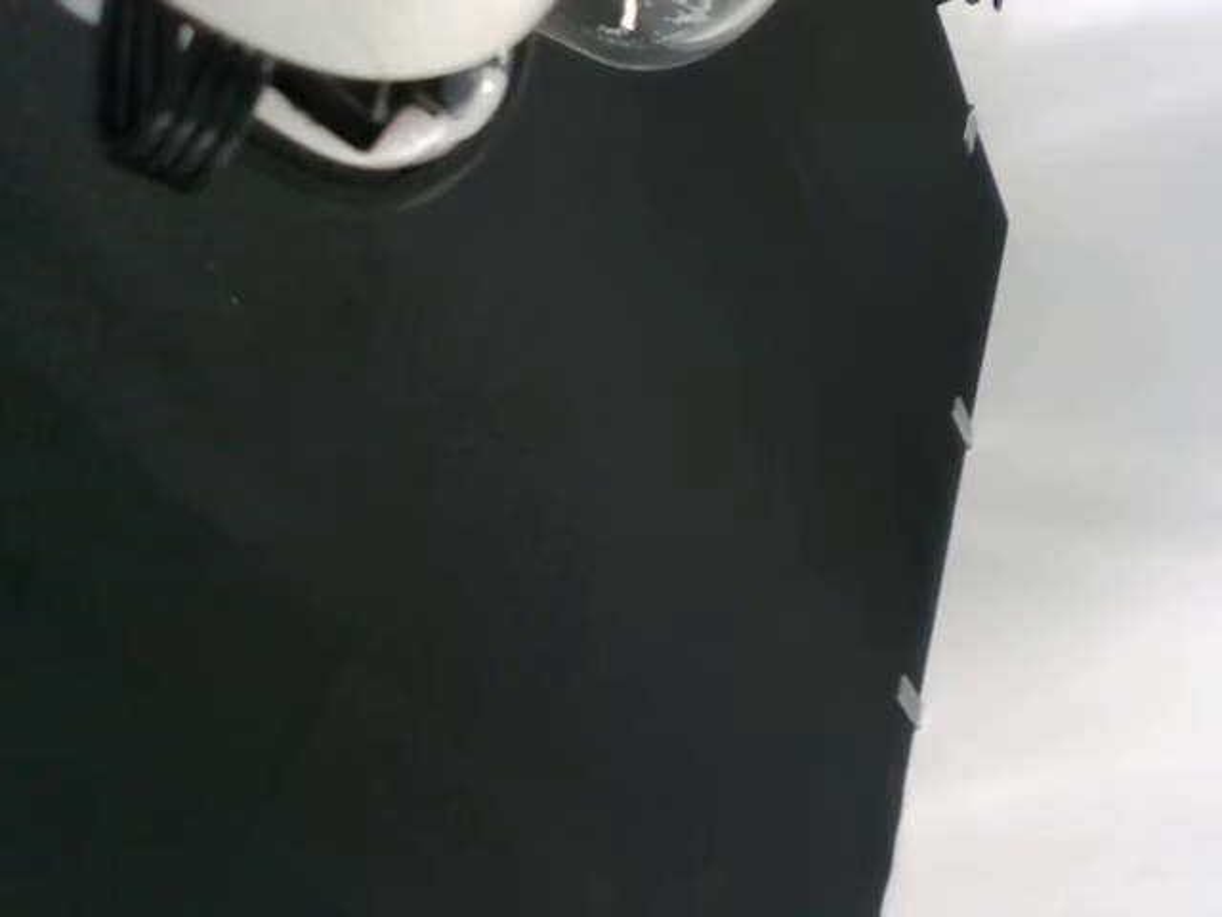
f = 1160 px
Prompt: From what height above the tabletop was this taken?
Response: approx. 30.4 centimeters

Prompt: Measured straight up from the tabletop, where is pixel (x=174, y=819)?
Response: approx. 0.0 centimeters

